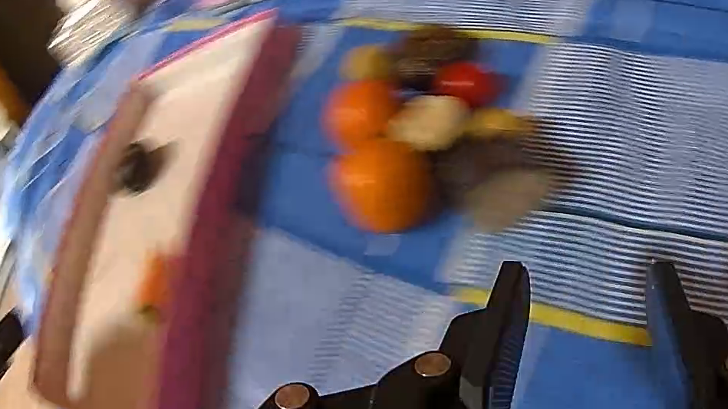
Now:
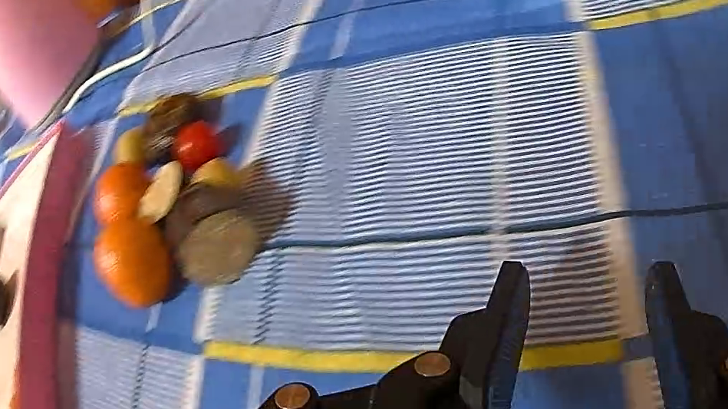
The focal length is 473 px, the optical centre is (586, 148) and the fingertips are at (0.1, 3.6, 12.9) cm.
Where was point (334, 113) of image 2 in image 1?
[625, 94]
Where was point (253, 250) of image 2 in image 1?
[530, 207]
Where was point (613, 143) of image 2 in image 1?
out of view
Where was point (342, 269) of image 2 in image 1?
[635, 249]
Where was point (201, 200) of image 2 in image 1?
[504, 149]
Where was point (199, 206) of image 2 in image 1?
[502, 154]
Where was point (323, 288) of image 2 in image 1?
[614, 262]
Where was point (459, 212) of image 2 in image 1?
out of view
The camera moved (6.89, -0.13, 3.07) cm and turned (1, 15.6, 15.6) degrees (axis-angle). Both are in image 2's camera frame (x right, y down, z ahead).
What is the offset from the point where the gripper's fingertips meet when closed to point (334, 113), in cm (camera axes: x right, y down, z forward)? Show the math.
In image 1: (625, 94)
Lens distortion: too large to triangulate
Estimated depth ≈ 20.3 cm
Right of the camera ≈ -12.0 cm
Down from the camera ≈ -1.7 cm
Offset = (right, down, depth) - fingertips = (-12.0, -1.7, 20.3) - (0.1, 3.6, 12.9) = (-12.1, -5.3, 7.4) cm
Between the fingers? no
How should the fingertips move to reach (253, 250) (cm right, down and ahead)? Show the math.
In image 1: (530, 207)
Lens distortion: too large to triangulate
Estimated depth ≈ 15.3 cm
Right of the camera ≈ -13.5 cm
Down from the camera ≈ 4.1 cm
Offset = (right, down, depth) - fingertips = (-13.5, 4.1, 15.3) - (0.1, 3.6, 12.9) = (-13.6, 0.5, 2.4) cm
Between the fingers? no
